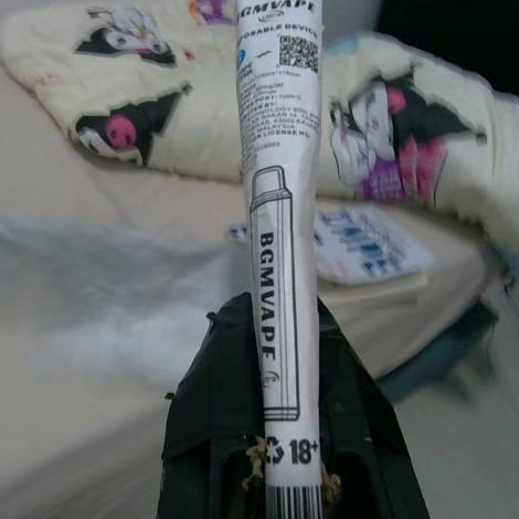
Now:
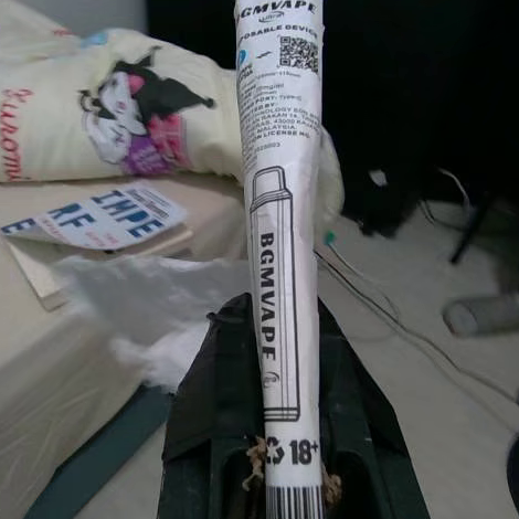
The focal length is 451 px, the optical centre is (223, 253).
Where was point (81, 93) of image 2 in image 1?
[332, 104]
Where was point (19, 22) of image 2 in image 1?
hidden
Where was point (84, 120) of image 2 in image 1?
[331, 134]
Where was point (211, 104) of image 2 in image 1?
[482, 139]
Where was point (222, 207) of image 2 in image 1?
[458, 257]
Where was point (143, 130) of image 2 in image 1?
[392, 156]
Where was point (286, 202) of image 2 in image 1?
moved
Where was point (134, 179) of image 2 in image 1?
[363, 205]
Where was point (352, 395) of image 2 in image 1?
on the gripper
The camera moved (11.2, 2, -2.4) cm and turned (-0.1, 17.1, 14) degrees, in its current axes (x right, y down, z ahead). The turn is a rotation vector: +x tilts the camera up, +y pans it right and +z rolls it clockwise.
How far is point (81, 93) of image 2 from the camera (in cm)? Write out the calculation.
In image 1: (332, 104)
Lens distortion: small
Without the rotation = (332, 104) rotated by (0.1, -17.1, -14) degrees = (158, 100)
Disparity in x = 158 - 81 = 77 px
Pixels from centre = 158 - 223 = -65 px
Depth = (focal length · move right - pixels from centre · move ahead) / disparity = (451 · 11.2 - (-65) · (-2.4)) / 77 = (5051.2 - 156) / 77 = 4895.2 / 77 = 63.6 cm
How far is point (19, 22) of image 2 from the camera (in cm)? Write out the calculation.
In image 1: hidden, so can't triangulate
Depth by eye ≈ 96.4 cm
